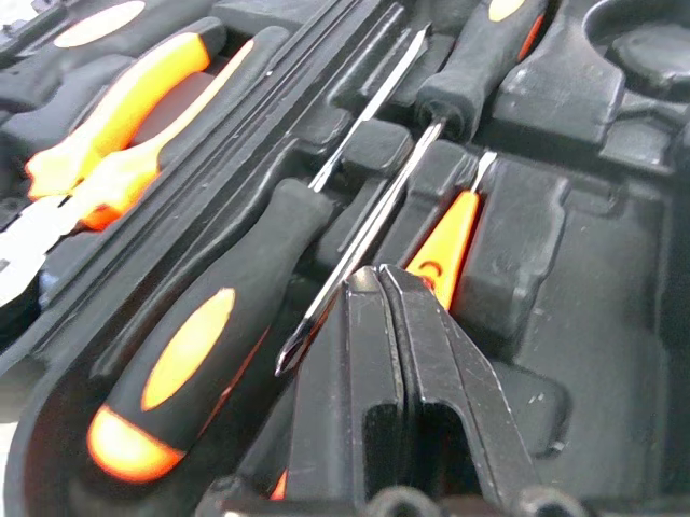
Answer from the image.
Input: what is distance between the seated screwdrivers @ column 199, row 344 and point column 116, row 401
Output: 21 millimeters
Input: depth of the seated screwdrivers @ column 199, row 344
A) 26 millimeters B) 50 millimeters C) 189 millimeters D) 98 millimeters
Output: D)
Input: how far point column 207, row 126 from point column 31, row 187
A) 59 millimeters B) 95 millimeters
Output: A)
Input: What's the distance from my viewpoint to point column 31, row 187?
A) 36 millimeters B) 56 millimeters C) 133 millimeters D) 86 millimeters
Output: C)
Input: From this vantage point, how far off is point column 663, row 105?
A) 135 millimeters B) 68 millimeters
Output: A)
